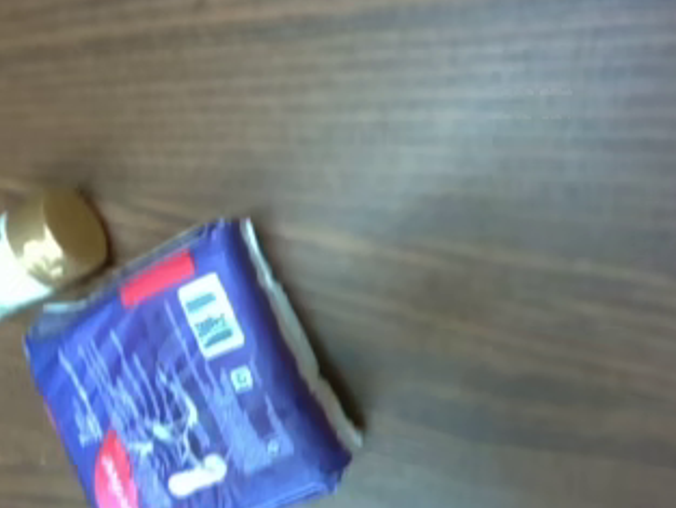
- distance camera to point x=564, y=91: 12.9 in.
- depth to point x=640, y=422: 13.1 in.
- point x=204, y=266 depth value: 11.8 in.
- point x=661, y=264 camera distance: 12.9 in.
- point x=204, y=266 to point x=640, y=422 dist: 8.0 in.
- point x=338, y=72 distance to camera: 13.4 in.
